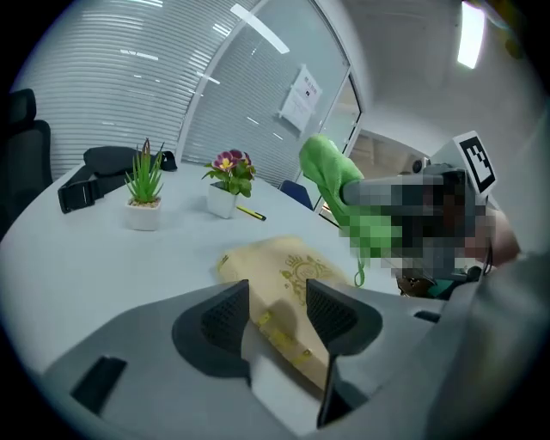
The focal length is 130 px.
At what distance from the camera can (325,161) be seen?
126 mm

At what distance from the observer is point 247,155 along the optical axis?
0.268m

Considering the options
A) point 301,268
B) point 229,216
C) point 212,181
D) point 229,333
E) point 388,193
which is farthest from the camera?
point 212,181

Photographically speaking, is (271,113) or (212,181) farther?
(271,113)

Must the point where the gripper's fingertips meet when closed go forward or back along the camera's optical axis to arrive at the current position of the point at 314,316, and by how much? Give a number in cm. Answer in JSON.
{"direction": "back", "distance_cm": 3.1}

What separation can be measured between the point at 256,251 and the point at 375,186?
0.154 m

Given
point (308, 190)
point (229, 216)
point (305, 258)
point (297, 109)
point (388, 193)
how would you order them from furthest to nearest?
point (308, 190)
point (297, 109)
point (229, 216)
point (305, 258)
point (388, 193)

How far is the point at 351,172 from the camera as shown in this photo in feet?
0.390

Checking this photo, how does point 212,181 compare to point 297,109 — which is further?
point 297,109

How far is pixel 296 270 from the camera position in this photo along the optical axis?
0.162m

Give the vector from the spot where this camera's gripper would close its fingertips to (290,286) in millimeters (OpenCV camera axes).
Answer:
(8, 25, 27)

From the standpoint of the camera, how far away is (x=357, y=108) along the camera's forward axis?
1.484 metres

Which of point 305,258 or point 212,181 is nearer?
point 305,258

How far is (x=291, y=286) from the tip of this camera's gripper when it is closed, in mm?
38

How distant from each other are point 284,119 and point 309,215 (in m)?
0.771

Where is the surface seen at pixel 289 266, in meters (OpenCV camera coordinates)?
(0.016, 0.065, 0.164)

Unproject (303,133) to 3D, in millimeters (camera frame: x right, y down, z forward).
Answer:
(241, -765, 1042)

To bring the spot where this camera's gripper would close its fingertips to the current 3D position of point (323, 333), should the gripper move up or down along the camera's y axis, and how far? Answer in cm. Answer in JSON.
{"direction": "down", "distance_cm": 2.3}

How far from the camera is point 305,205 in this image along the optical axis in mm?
1123

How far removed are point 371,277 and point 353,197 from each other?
0.323 meters

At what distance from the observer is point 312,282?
0.093 m

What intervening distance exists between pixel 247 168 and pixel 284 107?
0.846m

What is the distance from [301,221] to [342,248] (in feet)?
0.577

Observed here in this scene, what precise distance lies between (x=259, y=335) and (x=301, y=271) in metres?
0.091

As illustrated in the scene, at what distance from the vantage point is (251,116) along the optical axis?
2.227 ft

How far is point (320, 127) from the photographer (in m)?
1.125

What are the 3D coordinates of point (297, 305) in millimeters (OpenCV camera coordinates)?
(21, 91, 118)
